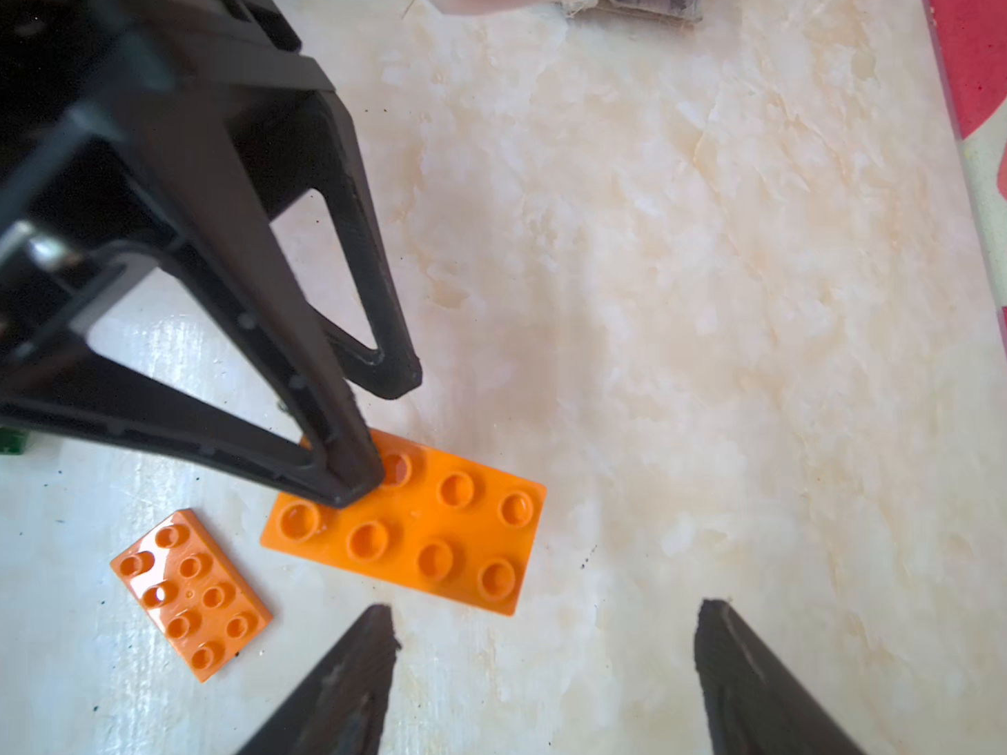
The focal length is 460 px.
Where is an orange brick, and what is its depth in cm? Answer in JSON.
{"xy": [190, 591], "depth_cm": 20.8}
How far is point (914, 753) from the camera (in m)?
0.287
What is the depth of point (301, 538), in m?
0.112
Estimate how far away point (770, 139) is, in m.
0.352
